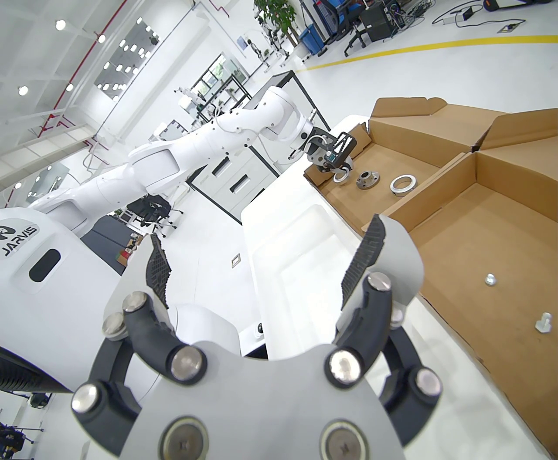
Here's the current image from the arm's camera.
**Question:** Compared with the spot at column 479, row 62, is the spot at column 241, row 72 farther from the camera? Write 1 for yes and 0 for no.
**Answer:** 1

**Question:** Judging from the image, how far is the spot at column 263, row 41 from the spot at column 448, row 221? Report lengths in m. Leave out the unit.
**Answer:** 6.13

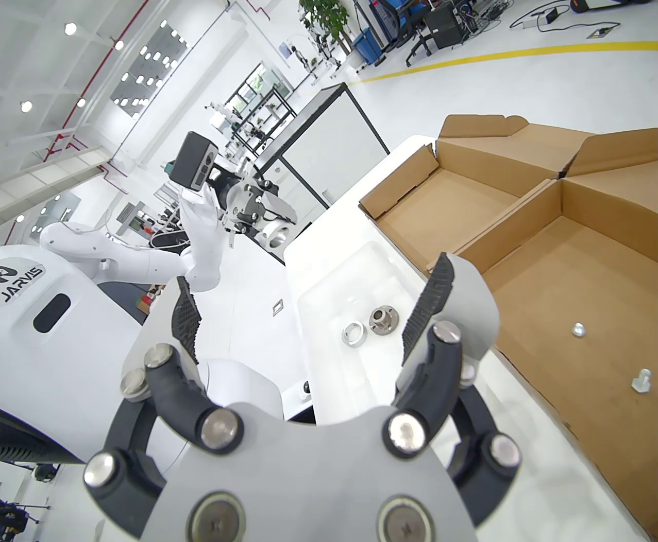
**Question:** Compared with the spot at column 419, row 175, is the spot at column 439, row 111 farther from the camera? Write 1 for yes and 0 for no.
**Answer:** 1

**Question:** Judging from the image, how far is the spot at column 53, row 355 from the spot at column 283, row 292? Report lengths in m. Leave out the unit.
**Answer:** 1.84

